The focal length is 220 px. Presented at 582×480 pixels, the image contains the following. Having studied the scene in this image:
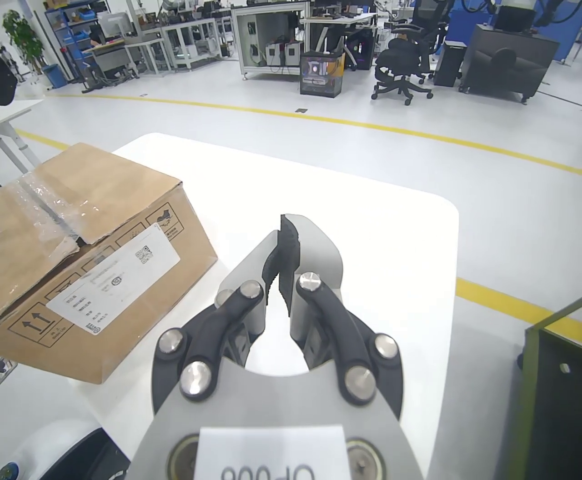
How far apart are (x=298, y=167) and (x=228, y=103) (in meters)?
2.668

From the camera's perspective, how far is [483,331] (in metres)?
0.795

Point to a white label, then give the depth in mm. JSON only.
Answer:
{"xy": [113, 282], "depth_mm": 240}

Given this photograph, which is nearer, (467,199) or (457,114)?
(467,199)

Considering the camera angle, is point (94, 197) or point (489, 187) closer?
point (94, 197)

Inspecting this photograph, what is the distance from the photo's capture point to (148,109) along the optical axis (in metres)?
2.818

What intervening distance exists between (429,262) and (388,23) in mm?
5030

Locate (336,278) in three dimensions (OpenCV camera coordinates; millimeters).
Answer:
(23, 21, 97)

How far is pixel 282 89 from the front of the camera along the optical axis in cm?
288.5

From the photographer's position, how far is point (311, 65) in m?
2.496

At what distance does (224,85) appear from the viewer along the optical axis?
3.253m

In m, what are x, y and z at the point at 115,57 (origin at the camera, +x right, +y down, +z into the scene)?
(-3.332, -3.465, 4.018)

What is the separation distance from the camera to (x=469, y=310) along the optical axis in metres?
0.852

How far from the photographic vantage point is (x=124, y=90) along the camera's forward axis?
12.078ft

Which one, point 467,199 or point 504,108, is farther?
point 504,108

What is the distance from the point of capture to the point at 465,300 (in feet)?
2.902

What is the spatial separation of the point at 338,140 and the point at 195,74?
3542mm

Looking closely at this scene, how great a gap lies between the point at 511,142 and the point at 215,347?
273.8cm
